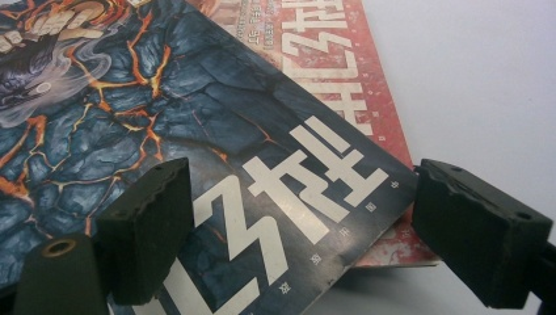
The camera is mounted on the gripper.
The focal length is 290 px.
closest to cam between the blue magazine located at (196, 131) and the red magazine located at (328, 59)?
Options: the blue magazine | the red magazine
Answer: the blue magazine
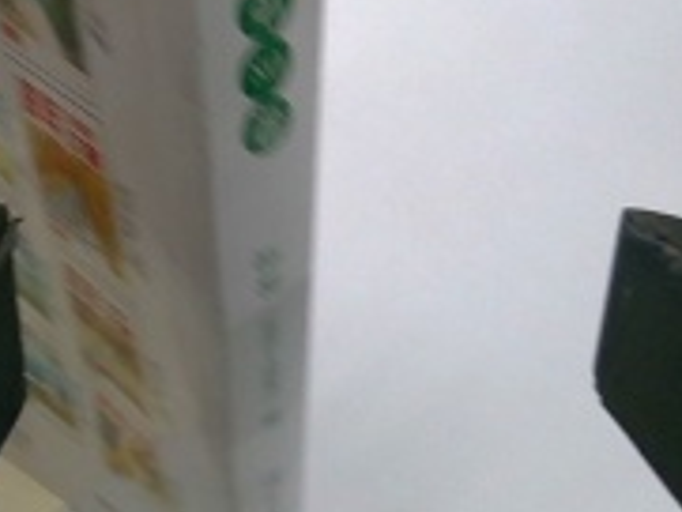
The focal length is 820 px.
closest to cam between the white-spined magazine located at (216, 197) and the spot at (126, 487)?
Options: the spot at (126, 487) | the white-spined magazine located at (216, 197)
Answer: the white-spined magazine located at (216, 197)
